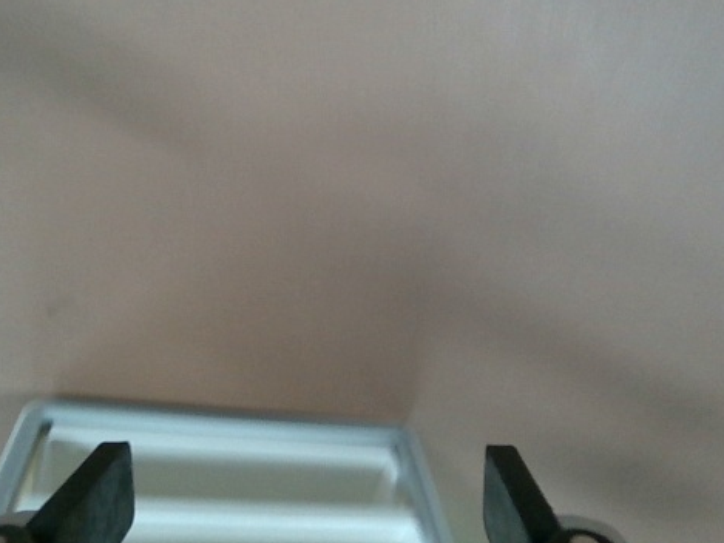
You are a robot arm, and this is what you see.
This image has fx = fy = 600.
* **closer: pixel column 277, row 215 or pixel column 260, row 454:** Pixel column 277, row 215
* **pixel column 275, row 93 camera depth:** 336 millimeters
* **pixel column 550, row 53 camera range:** 348 millimeters
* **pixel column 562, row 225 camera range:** 412 millimeters
